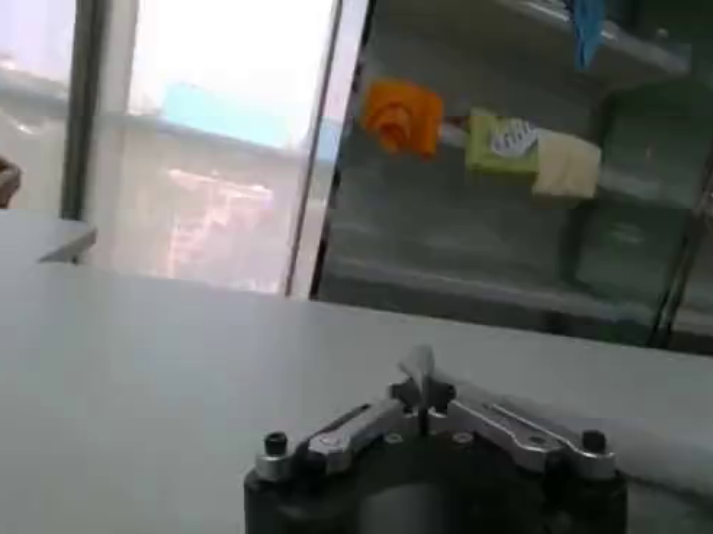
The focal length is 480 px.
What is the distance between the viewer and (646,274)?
1.297 metres

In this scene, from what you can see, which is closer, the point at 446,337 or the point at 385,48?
the point at 446,337

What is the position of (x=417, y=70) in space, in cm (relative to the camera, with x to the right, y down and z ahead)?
(19.1, -60.7, 147.3)

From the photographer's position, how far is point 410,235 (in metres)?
1.566

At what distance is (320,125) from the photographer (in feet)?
5.015

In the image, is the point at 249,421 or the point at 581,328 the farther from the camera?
the point at 581,328

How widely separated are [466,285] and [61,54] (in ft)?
4.519

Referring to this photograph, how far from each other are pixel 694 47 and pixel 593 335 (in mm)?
886

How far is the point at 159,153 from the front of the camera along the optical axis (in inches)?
62.65

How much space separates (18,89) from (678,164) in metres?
1.925

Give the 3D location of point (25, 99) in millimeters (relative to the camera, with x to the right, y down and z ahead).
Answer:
(-989, -503, 1509)

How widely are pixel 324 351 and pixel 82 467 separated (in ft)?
0.763

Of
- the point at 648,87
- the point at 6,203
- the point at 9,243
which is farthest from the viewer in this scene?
the point at 648,87

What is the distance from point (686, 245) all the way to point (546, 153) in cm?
45.1

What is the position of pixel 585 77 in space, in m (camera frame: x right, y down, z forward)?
(0.752, -0.621, 1.518)

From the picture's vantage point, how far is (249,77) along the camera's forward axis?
156.9 cm

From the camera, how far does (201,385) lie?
0.350m

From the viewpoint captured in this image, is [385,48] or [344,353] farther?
[385,48]

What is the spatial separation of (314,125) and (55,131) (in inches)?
31.09

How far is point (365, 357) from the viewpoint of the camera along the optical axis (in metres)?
0.461

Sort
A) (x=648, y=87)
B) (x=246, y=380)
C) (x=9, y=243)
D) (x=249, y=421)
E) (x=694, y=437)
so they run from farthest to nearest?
(x=648, y=87), (x=9, y=243), (x=694, y=437), (x=246, y=380), (x=249, y=421)

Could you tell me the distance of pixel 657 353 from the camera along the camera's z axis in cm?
70.8

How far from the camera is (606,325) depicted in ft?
4.658
